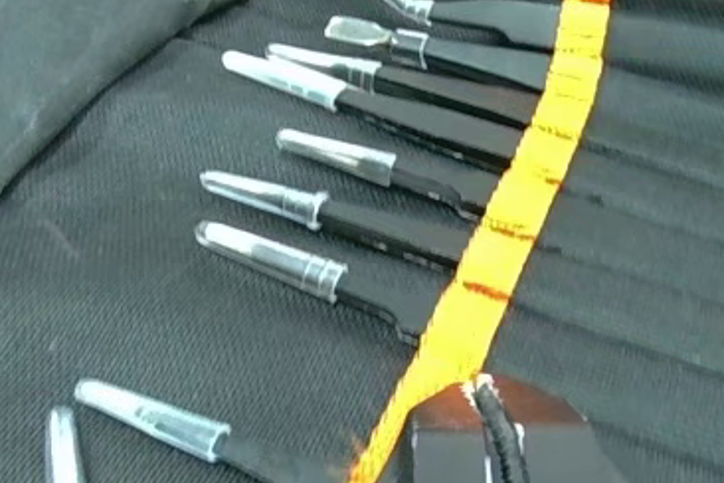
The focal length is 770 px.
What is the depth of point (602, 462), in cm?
7.3
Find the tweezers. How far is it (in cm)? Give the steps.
Pixel: (493, 101)
Edge pixels: (267, 48), (533, 111)
Size in pixels = sqrt((533 - 267)^2 + (111 - 48)^2) = 273 px
Real size ≈ 5.7 cm
Depth = focal length * real size / size in pixels = 770 * 5.7 / 273 = 16.1 cm
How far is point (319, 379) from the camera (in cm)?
11.2
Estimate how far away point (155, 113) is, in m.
0.146
